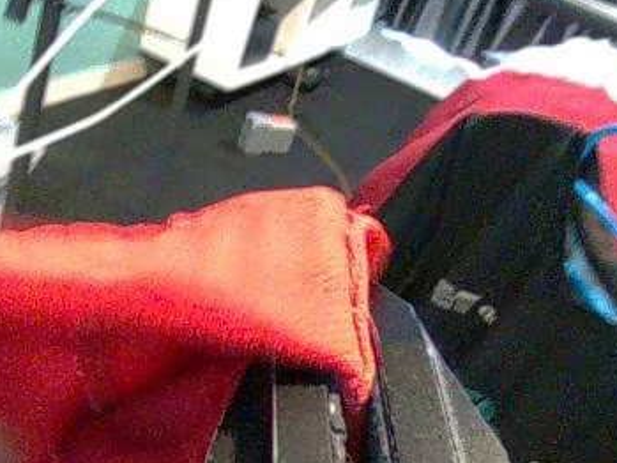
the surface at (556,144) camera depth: 50.0 centimeters
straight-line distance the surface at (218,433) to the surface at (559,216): 45.8 centimeters
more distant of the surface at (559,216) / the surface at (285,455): the surface at (559,216)
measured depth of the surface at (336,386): 7.6 centimeters
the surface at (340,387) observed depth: 7.6 centimeters
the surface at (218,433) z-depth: 7.4 centimeters
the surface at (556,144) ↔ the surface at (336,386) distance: 46.2 centimeters
